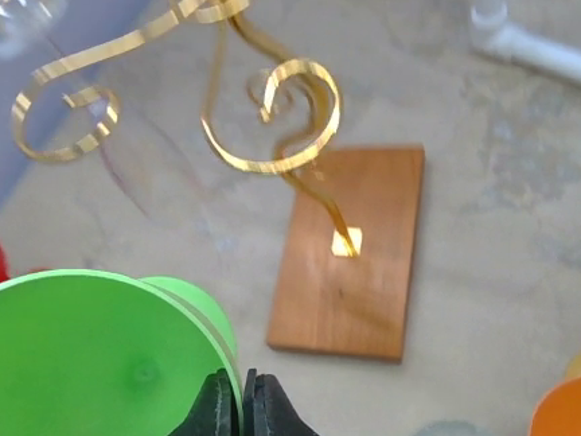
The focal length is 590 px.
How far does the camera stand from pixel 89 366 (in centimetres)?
16.1

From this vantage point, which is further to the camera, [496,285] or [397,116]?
[397,116]

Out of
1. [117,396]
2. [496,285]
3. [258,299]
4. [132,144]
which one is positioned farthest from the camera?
[132,144]

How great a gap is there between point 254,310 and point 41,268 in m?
0.276

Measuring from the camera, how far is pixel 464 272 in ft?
1.717

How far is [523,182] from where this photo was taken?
55.1 cm

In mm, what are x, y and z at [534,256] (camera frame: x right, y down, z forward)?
(209, 34, 514)

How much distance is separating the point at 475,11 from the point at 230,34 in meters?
0.309

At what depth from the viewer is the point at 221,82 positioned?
28.59 inches

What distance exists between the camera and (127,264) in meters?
0.633

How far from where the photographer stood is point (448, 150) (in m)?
0.590

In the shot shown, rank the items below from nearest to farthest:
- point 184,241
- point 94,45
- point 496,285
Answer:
point 496,285
point 184,241
point 94,45

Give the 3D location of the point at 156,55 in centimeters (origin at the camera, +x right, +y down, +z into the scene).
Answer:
(-18.0, -21.5, 78.7)

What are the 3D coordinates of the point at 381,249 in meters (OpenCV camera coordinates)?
(0.081, 0.029, 0.534)

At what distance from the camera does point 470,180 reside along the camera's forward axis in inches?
22.32

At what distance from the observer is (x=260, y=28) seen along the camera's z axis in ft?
2.474

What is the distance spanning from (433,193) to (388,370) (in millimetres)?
178

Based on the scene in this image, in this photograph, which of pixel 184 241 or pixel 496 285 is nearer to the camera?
pixel 496 285

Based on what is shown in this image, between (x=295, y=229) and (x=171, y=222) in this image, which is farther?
(x=171, y=222)

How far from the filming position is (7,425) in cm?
14.5

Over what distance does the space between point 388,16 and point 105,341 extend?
0.624m

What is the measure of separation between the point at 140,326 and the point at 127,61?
0.706 metres

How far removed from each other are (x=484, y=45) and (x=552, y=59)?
0.067m
